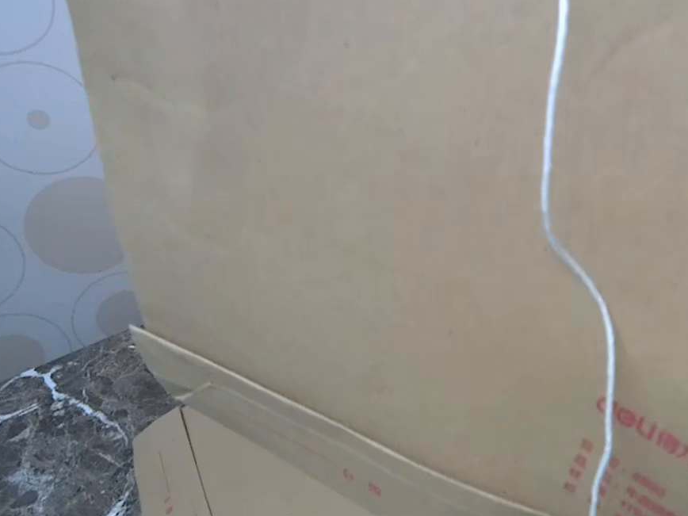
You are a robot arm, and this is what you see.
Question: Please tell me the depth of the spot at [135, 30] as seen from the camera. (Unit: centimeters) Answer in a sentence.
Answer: Relative to the camera, the spot at [135, 30] sits at a depth of 15.6 cm.

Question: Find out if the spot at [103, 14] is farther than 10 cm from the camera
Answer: yes

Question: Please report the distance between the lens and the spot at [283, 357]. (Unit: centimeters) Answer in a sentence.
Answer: Along the camera's viewing axis, the spot at [283, 357] is 18.2 cm out.

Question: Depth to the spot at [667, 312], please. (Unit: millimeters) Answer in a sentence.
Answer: The spot at [667, 312] lies at roughly 99 mm from the camera.

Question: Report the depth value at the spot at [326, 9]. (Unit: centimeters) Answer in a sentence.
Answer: The camera is separated from the spot at [326, 9] by 12.2 cm.

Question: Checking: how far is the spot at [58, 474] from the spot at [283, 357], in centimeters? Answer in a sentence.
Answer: The direct distance between the spot at [58, 474] and the spot at [283, 357] works out to 39.4 cm.

